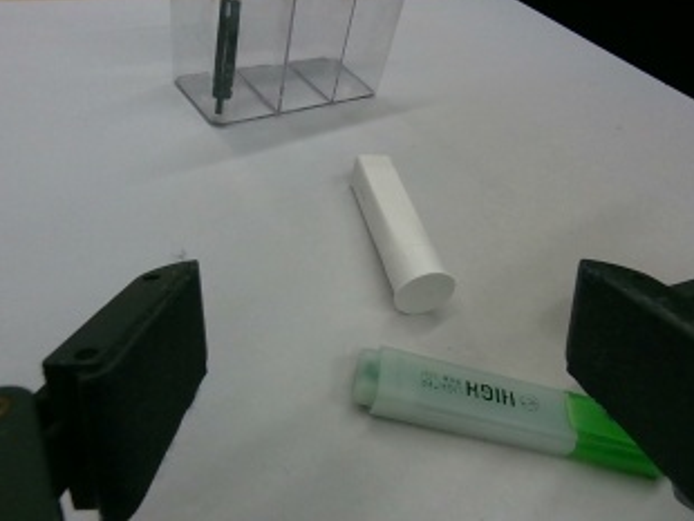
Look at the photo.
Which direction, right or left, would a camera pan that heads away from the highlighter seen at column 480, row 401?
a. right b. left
b
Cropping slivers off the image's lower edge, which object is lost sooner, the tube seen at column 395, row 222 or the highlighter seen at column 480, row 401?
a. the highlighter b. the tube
a
